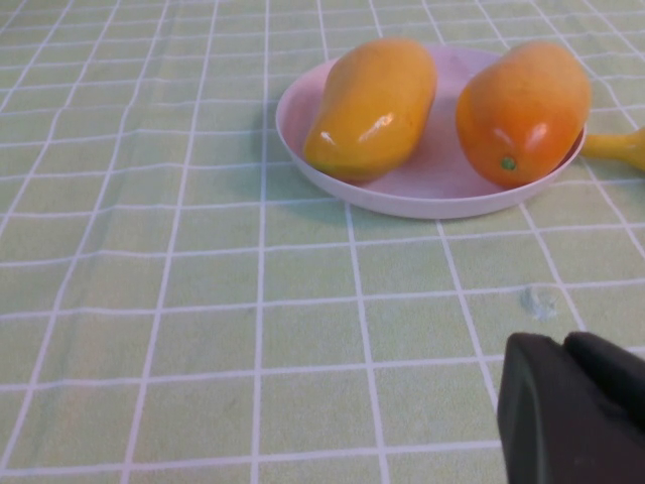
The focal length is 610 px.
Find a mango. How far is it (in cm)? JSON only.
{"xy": [379, 91], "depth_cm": 33.6}
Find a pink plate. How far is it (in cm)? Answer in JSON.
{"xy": [437, 186], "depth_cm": 35.6}
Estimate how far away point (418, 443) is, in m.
0.237
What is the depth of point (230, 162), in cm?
38.6
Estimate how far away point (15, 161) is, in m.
0.397
